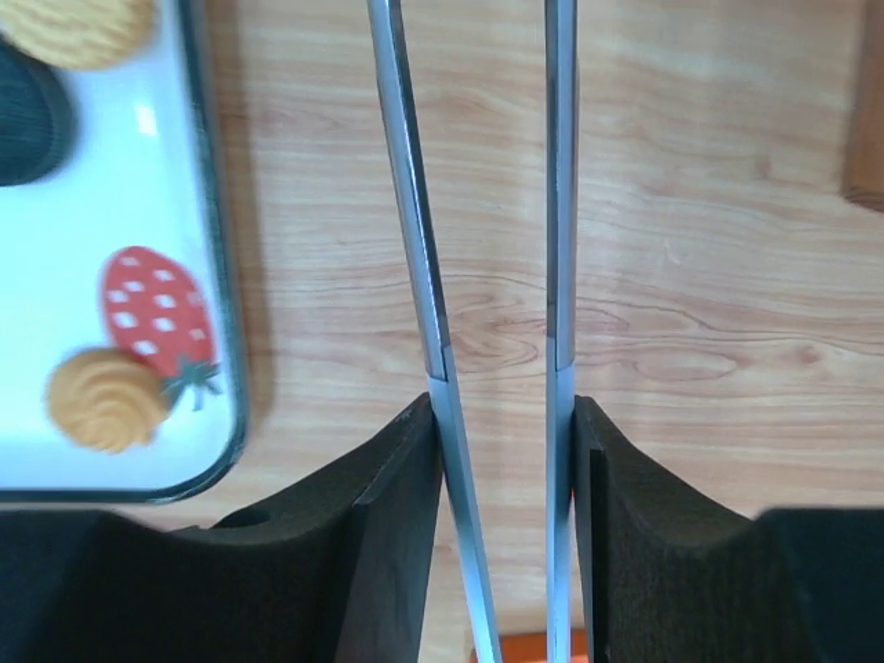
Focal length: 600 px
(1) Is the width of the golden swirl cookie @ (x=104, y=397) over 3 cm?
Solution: yes
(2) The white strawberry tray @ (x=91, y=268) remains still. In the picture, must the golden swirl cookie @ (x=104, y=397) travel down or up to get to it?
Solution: up
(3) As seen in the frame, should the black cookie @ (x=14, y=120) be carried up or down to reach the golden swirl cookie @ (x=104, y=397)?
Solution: down
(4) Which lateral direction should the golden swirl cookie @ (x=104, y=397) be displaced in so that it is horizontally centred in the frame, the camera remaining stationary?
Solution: right
